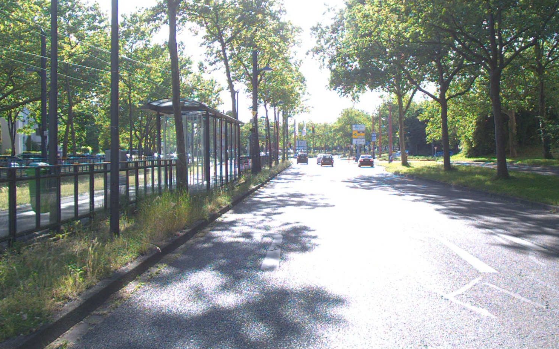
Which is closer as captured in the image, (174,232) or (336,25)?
(174,232)

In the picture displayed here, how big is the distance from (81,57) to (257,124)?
1277cm

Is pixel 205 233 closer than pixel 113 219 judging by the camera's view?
No

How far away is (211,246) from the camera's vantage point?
32.7 ft

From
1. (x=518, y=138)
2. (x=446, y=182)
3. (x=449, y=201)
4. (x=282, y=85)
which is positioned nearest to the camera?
(x=449, y=201)

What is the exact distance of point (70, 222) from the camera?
31.4ft

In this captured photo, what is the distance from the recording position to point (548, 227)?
12.6 meters

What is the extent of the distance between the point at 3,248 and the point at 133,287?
71.0 inches

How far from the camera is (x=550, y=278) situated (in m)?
7.56

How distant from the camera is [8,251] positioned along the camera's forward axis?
7.36 metres

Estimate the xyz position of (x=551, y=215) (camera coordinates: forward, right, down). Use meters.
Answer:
(14.78, 6.71, 0.96)

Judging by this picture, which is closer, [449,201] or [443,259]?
[443,259]

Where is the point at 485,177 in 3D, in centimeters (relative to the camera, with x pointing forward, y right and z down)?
(2825, 971, 14)

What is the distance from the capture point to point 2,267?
6400 millimetres

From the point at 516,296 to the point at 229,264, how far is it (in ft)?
12.2

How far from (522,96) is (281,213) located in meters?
48.4

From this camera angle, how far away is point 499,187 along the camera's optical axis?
22.9 metres

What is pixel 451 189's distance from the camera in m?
26.4

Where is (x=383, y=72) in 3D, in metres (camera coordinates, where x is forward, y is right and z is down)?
(52.51, 9.06, -8.49)

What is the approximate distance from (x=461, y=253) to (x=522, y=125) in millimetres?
59089

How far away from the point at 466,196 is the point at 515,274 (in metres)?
14.3

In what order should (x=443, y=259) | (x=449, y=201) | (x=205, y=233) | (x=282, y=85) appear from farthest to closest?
(x=282, y=85), (x=449, y=201), (x=205, y=233), (x=443, y=259)

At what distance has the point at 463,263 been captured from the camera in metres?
8.50
